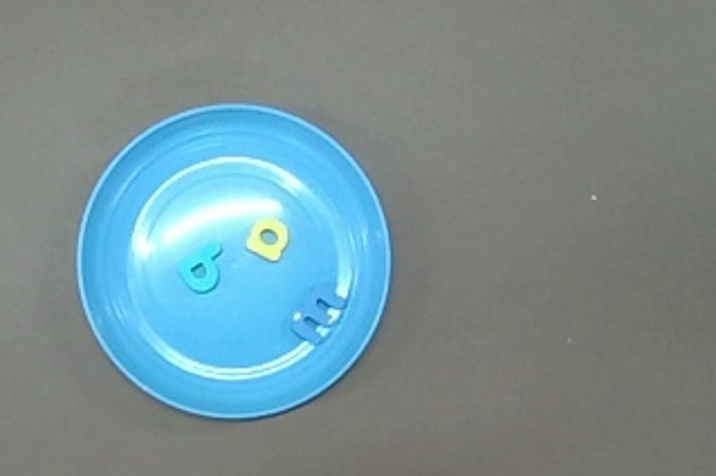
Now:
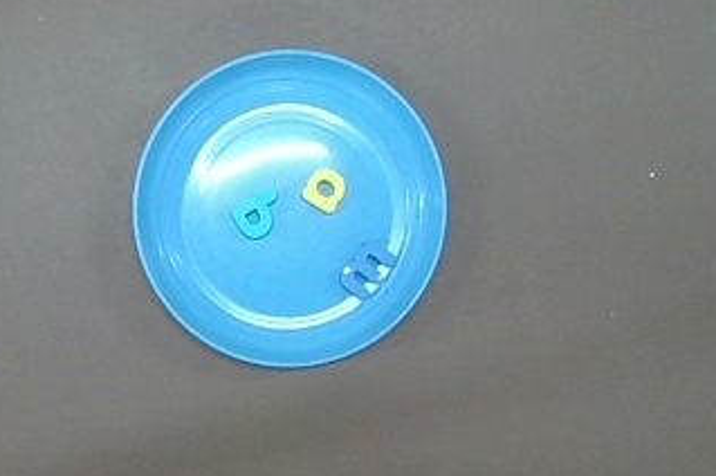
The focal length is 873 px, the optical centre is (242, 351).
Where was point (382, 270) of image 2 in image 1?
[333, 313]
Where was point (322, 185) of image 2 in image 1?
[264, 234]
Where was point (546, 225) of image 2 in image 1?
[494, 256]
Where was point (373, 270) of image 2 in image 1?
[324, 314]
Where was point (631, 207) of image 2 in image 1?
[577, 231]
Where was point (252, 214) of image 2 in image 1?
[198, 268]
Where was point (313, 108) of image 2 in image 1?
[250, 160]
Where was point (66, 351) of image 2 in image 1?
[23, 419]
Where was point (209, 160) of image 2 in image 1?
[151, 219]
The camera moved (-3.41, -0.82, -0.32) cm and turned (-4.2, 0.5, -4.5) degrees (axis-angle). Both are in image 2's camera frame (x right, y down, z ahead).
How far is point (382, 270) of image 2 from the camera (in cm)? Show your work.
Match in image 1: (333, 313)
Lens distortion: small
Corrected for the turn = (333, 313) rotated by (4.2, -0.5, 4.5) degrees = (331, 256)
Shift in x = 331 − 382 = -51 px
Pixels from centre = 331 − 242 = 89 px
Depth = (focal length × move right − pixels from centre × move ahead) / shift = (873 × (-3.41) − 89 × (-0.32)) / (-51) = (-2976.93 − (-28.48)) / (-51) = -2948.45 / (-51) = 57.8 cm
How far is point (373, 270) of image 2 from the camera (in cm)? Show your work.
Match in image 1: (324, 314)
Lens distortion: small
Corrected for the turn = (324, 314) rotated by (4.2, -0.5, 4.5) degrees = (322, 256)
Shift in x = 322 − 373 = -51 px
Pixels from centre = 322 − 242 = 80 px
Depth = (focal length × move right − pixels from centre × move ahead) / shift = (873 × (-3.41) − 80 × (-0.32)) / (-51) = (-2976.93 − (-25.6)) / (-51) = -2951.33 / (-51) = 57.9 cm
